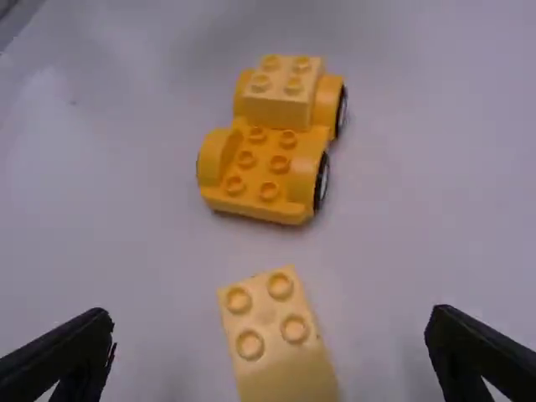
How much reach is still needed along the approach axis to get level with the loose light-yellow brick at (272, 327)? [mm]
14 mm
